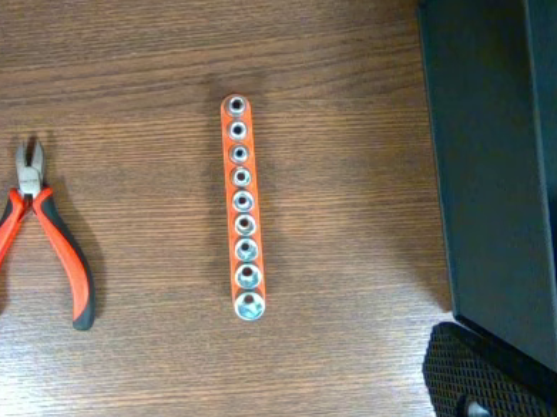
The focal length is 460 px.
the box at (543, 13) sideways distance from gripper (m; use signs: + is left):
-0.182
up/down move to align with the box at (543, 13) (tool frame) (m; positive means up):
0.047
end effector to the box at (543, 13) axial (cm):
19.6
